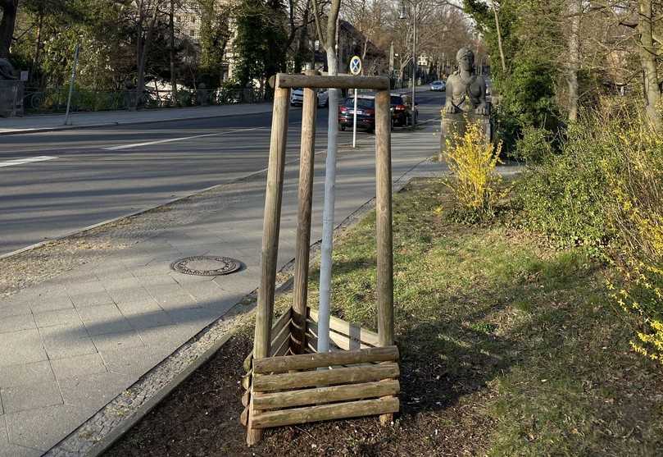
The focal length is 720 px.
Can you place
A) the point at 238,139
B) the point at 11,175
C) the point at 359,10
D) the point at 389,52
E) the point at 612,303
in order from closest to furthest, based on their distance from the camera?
the point at 612,303 < the point at 11,175 < the point at 238,139 < the point at 359,10 < the point at 389,52

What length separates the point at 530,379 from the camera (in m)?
4.34

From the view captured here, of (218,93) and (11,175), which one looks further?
(218,93)

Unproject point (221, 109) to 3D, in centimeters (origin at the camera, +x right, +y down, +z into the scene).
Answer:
(-648, -701, 4275)

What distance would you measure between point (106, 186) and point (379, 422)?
984 cm

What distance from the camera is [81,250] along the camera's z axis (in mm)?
7855

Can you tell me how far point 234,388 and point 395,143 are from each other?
65.6 feet

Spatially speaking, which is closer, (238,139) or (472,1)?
(238,139)

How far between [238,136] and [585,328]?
66.6 ft

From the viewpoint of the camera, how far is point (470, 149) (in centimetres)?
873

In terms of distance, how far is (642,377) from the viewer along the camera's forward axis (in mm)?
4379

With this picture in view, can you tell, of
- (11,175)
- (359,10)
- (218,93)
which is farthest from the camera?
(218,93)

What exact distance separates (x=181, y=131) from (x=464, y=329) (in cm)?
2196

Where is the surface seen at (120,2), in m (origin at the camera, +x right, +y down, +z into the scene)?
(-11.79, -12.66, 40.56)

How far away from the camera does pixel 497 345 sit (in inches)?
194

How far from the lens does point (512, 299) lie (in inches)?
229

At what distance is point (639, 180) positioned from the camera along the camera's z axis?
609 cm

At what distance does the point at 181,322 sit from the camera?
5562 mm

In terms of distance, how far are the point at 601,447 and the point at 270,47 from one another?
52.0 meters

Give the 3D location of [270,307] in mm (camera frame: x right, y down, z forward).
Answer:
(-314, 402, 3707)

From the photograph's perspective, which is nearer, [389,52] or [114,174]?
[114,174]

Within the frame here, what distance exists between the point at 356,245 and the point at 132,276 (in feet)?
8.01

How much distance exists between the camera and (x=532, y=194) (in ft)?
26.4
